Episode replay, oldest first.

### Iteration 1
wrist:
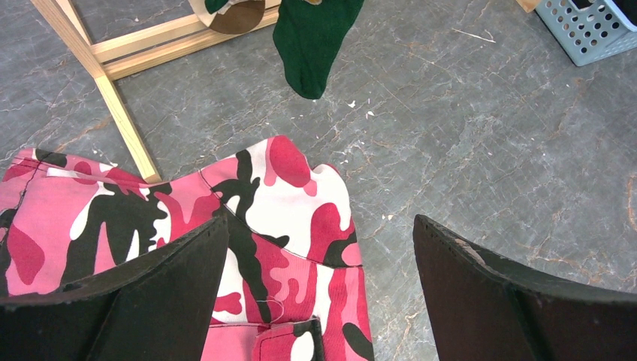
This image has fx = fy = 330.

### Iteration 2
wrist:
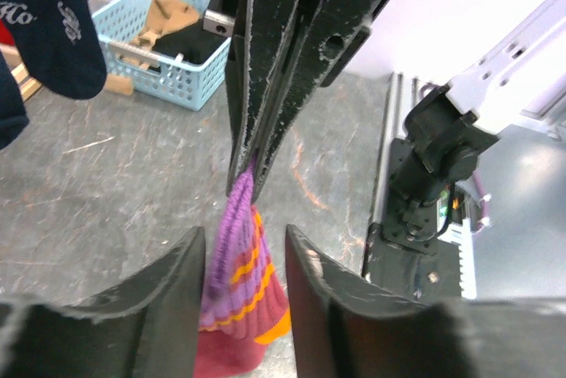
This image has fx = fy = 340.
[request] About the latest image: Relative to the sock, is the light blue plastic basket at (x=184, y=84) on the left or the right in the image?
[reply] Right
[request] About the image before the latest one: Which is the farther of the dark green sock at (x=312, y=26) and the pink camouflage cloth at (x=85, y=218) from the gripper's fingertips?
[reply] The pink camouflage cloth
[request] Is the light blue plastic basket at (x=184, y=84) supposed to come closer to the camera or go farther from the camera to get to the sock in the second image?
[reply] Closer
